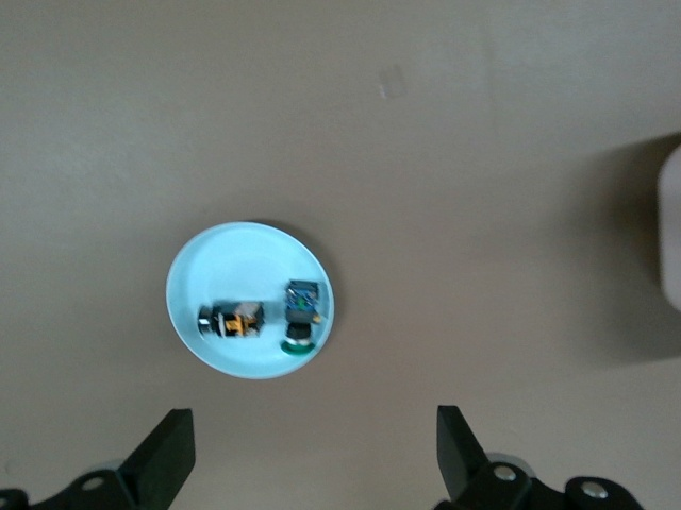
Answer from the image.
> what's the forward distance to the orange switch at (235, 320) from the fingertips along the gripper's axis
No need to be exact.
0.28 m
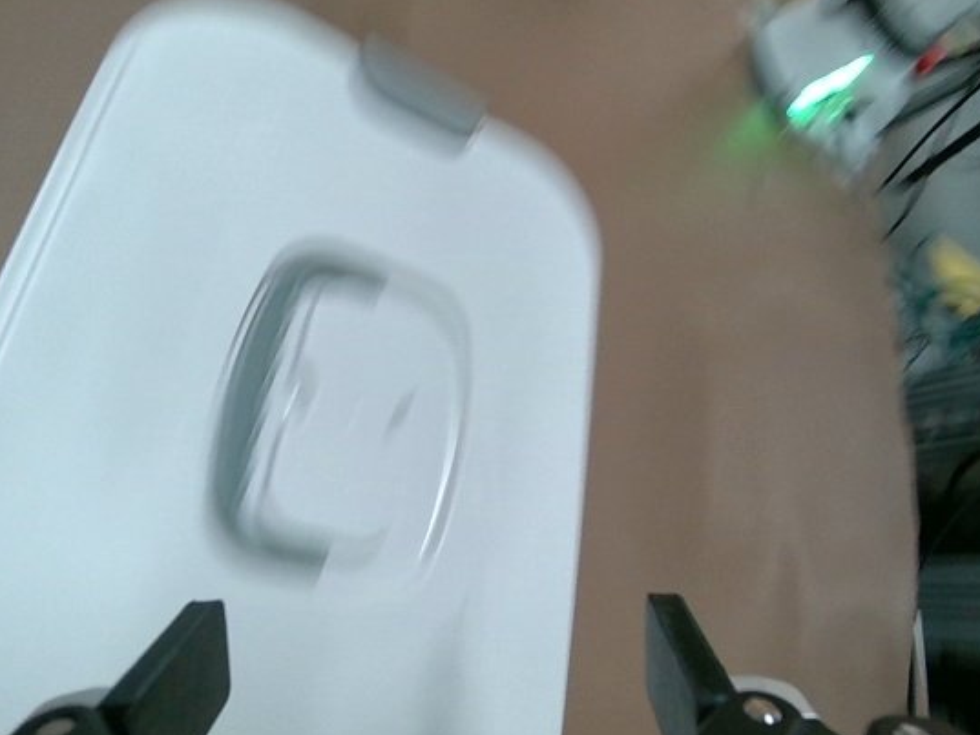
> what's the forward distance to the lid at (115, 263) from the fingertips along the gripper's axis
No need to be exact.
0.08 m
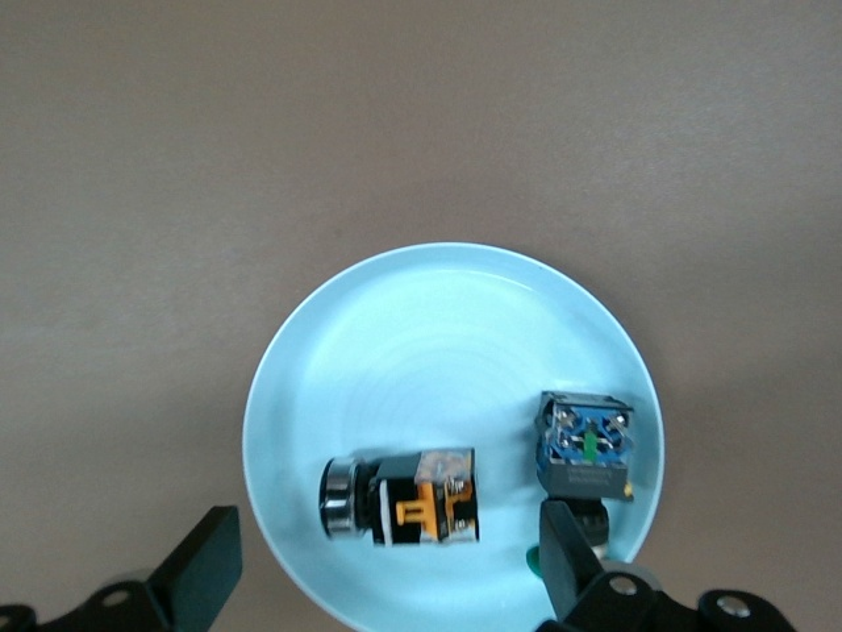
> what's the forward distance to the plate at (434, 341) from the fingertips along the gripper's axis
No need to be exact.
0.08 m
